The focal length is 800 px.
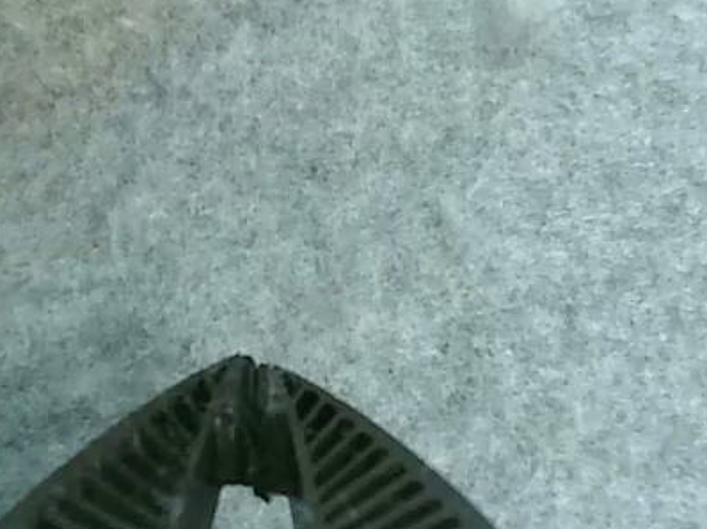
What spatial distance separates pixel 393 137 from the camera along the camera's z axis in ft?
0.56

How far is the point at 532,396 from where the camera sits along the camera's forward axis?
158mm

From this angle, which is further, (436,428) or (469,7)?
(469,7)

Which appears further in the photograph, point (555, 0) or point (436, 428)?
point (555, 0)

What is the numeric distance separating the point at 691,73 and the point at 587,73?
2.4cm

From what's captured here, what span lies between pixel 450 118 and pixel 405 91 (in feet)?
0.04

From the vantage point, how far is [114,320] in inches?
6.00

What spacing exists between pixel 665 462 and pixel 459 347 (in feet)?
0.14

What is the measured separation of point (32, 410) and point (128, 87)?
69 mm

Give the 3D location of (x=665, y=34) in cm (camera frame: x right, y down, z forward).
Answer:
(7.1, -5.3, 18.5)

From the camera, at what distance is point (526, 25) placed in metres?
0.18

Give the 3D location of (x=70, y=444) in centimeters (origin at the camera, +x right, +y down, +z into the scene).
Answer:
(-5.2, 3.3, 14.6)

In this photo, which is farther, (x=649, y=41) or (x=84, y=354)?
(x=649, y=41)

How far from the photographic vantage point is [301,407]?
11.5cm

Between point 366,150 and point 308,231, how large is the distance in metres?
0.02

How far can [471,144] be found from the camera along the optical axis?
6.77 inches

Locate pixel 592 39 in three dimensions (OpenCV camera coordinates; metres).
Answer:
(0.054, -0.051, 0.183)

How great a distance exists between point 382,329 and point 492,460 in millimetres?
32

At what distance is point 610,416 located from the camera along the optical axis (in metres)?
0.16

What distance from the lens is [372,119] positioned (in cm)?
17.1

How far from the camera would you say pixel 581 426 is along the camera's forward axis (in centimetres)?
15.8
